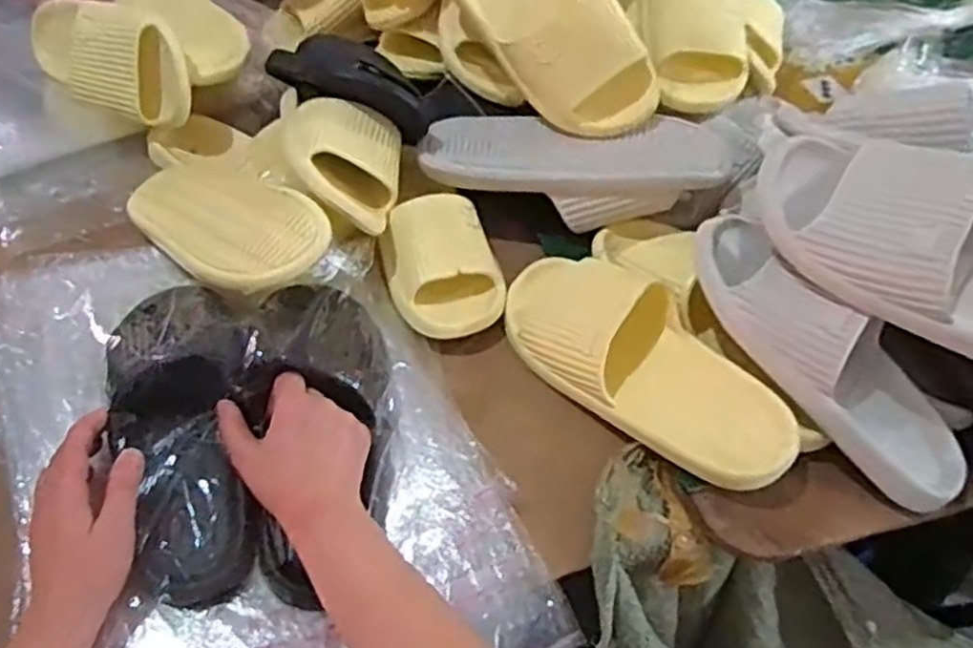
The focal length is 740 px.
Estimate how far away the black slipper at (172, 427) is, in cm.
56.0
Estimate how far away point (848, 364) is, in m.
0.528
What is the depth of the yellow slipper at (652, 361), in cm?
60.0
